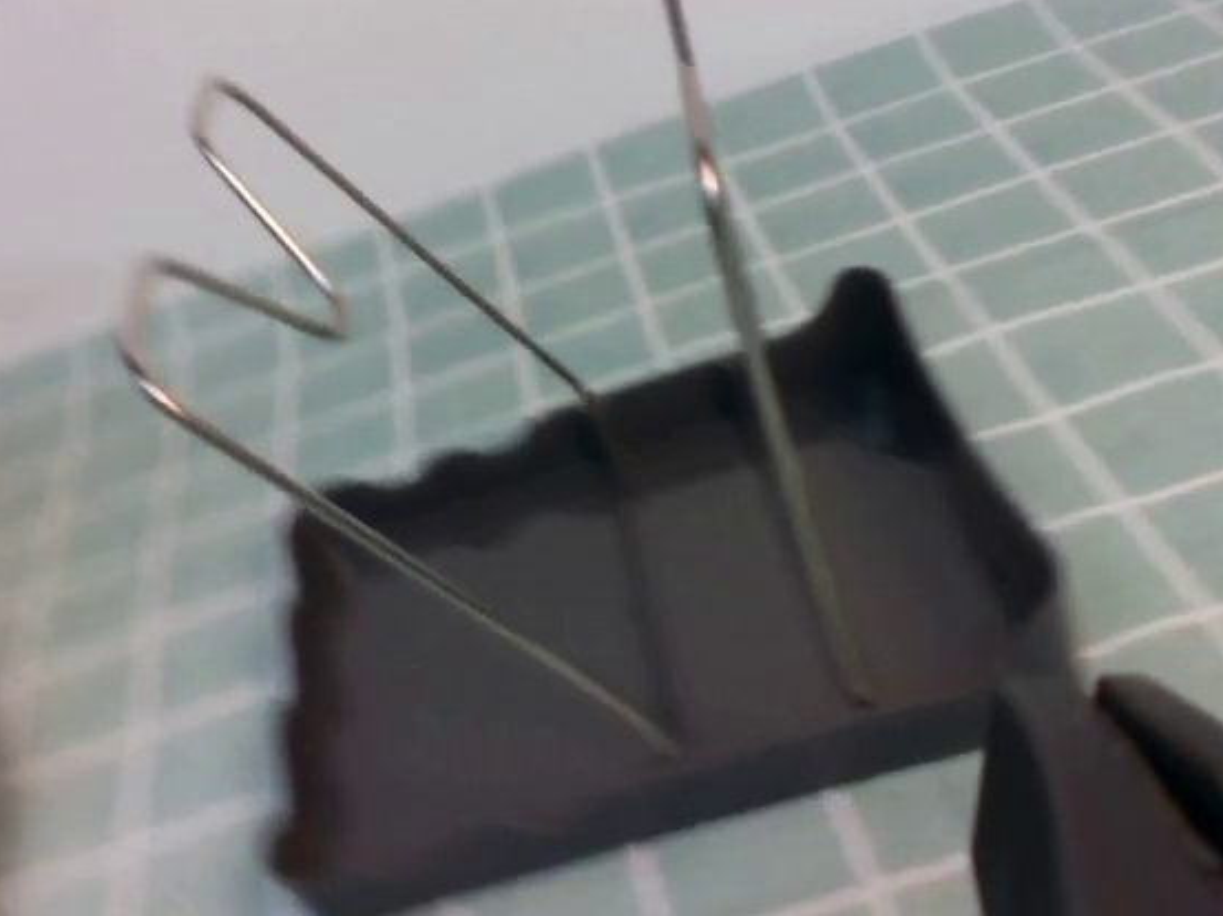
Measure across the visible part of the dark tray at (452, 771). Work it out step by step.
True size: about 20.6 cm
Edges: (287, 772), (990, 476)
Size in the image = sqrt((990 - 287)^2 + (772 - 476)^2) = 763 px
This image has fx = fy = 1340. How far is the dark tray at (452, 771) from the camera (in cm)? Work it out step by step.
Distance = focal length * true size / size in the image = 1340 * 20.6 / 763 = 36.2 cm
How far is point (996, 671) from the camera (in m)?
0.307
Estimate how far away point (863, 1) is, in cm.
56.8
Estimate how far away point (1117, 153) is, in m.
0.477
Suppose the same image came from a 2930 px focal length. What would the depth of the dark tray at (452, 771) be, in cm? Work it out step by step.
Distance = focal length * true size / size in the image = 2930 * 20.6 / 763 = 79.1 cm
